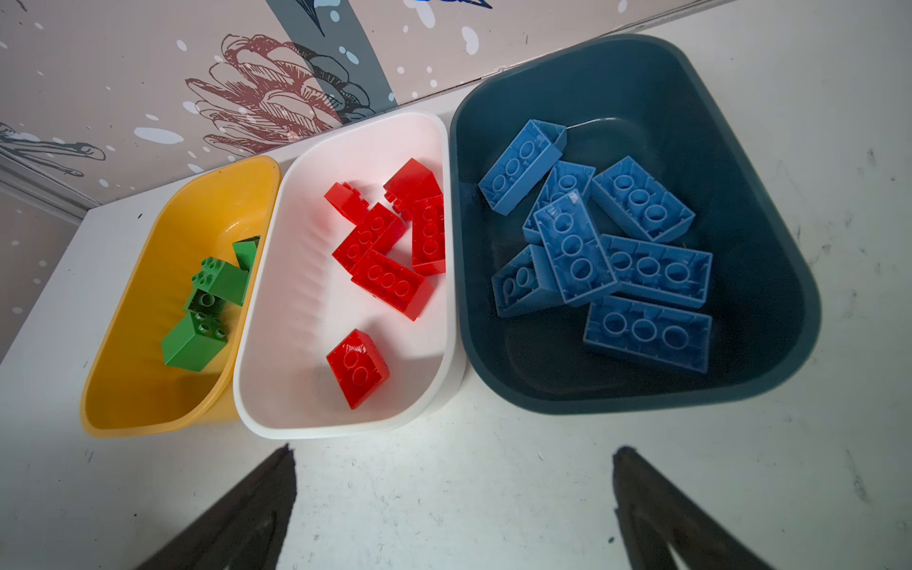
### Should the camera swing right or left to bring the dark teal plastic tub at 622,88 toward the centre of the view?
right

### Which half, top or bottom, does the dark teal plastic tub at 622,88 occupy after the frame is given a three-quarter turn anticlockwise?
bottom

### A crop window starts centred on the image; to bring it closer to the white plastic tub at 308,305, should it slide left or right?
left

